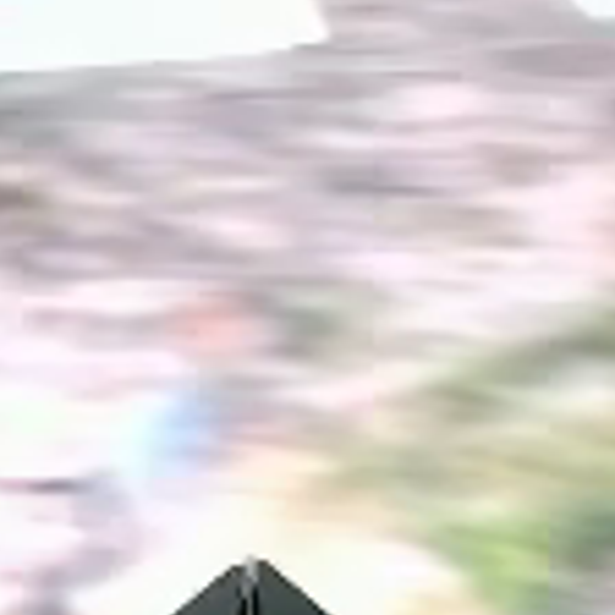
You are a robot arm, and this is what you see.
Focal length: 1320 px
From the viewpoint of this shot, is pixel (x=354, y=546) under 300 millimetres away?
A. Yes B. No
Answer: B. No
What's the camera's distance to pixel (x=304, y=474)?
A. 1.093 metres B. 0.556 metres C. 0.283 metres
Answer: B. 0.556 metres
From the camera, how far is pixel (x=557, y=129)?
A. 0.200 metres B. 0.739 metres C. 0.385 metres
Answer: B. 0.739 metres
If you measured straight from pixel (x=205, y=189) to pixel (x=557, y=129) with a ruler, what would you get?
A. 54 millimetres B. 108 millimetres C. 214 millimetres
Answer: C. 214 millimetres
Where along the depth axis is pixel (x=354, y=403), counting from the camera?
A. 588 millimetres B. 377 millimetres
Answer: A. 588 millimetres
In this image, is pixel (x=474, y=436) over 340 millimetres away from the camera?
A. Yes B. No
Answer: A. Yes
